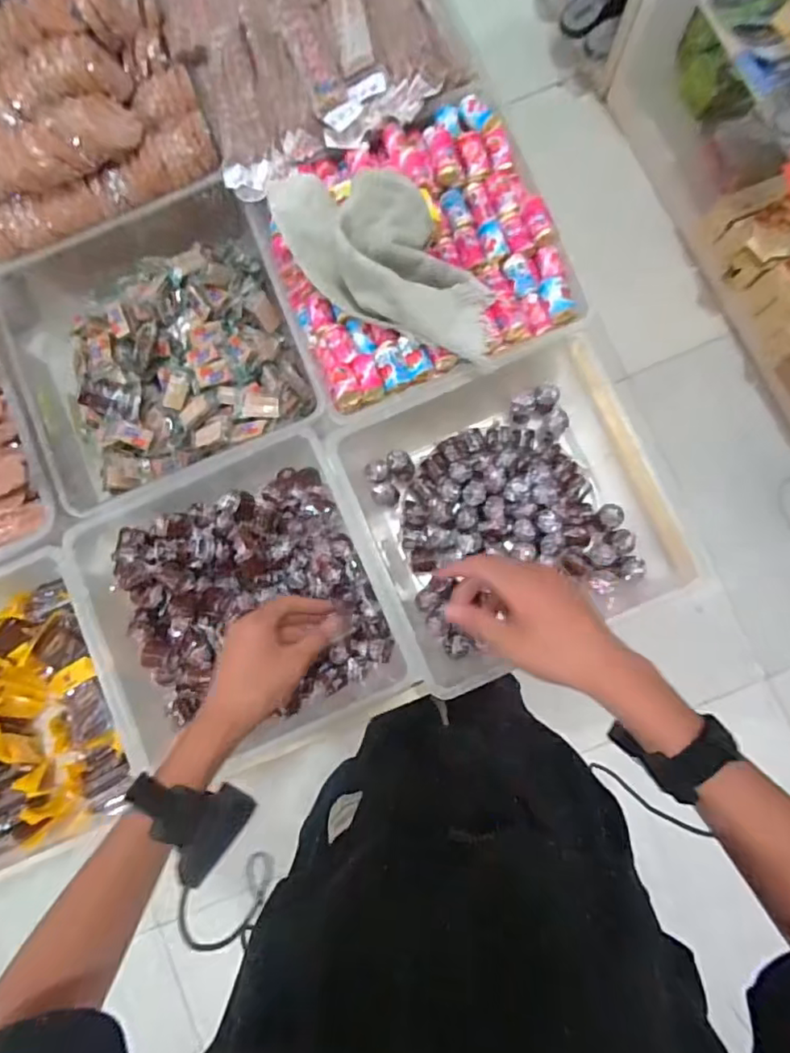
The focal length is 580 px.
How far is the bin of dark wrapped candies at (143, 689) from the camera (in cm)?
63.8
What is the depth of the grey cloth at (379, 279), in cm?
54.5
